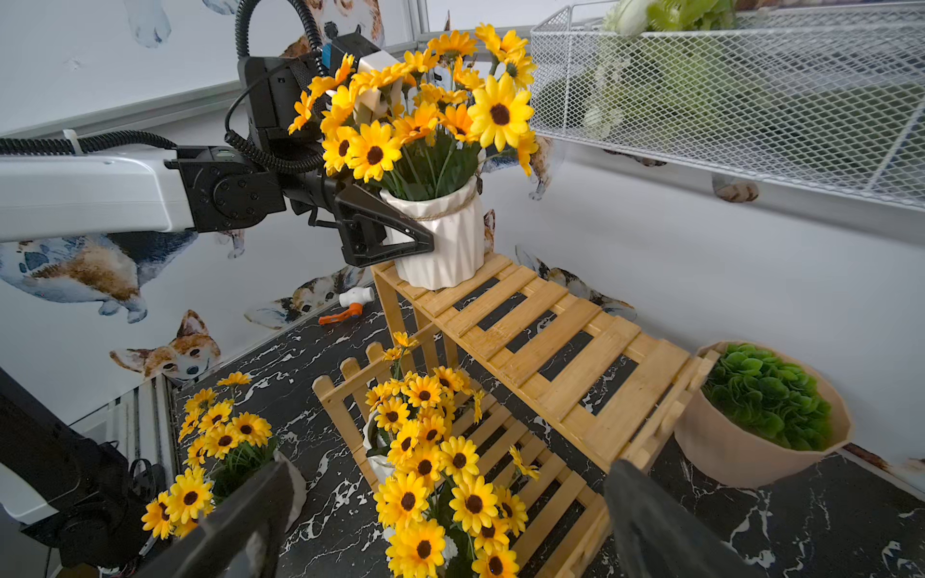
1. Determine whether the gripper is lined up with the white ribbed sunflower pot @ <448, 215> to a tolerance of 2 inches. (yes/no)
yes
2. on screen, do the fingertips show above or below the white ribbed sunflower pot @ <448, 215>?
below
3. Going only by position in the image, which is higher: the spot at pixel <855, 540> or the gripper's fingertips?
the gripper's fingertips
